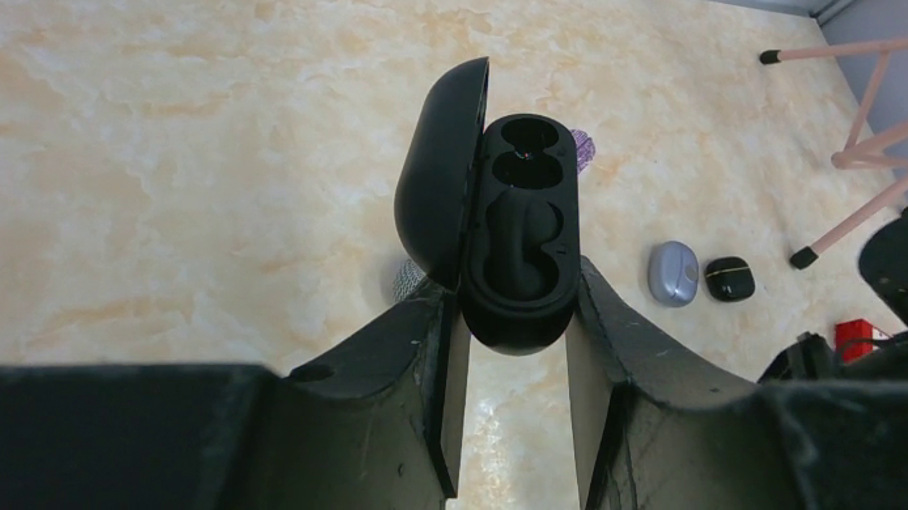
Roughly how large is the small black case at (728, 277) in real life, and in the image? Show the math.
True size ≈ 4.3 cm
Edges: (722, 257), (736, 299)
Size in pixels = sqrt((736 - 722)^2 + (299 - 257)^2) = 44 px
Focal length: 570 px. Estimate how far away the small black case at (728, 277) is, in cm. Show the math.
Depth = focal length * true size / size in pixels = 570 * 4.3 / 44 = 55.7 cm
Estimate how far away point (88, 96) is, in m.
0.380
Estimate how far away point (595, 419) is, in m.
0.081
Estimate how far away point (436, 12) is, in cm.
55.3
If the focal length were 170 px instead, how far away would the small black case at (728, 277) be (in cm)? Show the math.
Depth = focal length * true size / size in pixels = 170 * 4.3 / 44 = 16.6 cm
